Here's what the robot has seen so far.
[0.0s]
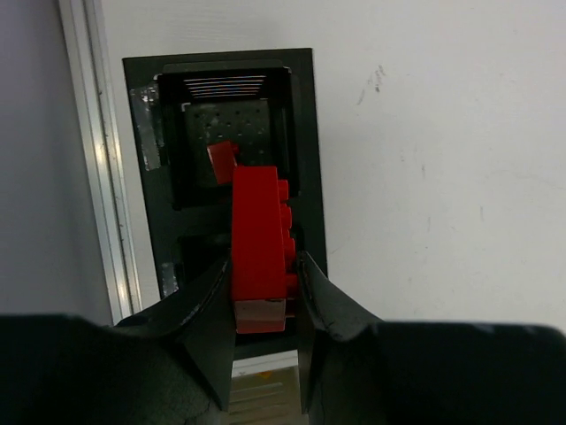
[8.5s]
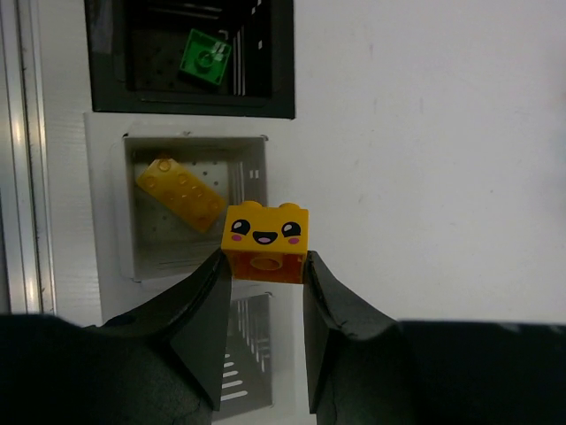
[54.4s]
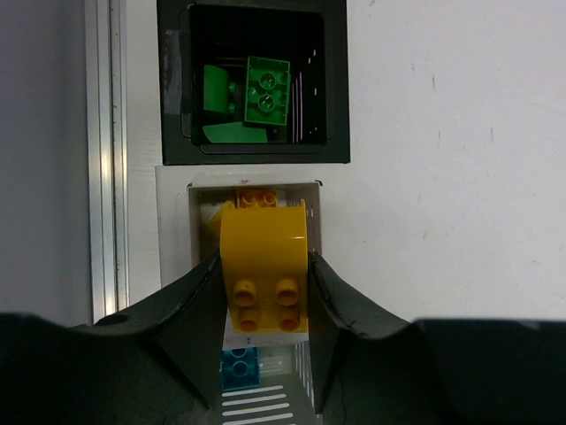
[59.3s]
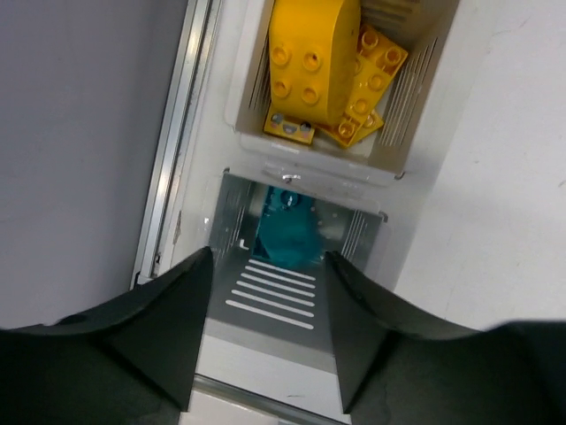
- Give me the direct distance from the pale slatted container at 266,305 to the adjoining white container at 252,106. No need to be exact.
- Around 11cm.
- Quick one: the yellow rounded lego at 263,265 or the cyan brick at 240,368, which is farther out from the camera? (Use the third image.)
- The cyan brick.
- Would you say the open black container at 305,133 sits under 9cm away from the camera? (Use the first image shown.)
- No.
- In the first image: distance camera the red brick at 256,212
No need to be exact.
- Around 14cm.
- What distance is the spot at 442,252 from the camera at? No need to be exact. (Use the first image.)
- Around 38cm.
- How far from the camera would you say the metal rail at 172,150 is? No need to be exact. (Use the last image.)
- Around 32cm.
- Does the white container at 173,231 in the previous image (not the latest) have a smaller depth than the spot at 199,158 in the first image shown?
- Yes.
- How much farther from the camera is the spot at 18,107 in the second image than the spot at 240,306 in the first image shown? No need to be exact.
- 15cm.
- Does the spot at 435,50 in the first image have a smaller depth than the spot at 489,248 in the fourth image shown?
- No.
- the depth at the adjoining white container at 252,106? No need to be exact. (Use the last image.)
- Around 17cm.
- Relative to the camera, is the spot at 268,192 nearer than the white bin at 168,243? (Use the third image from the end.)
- Yes.
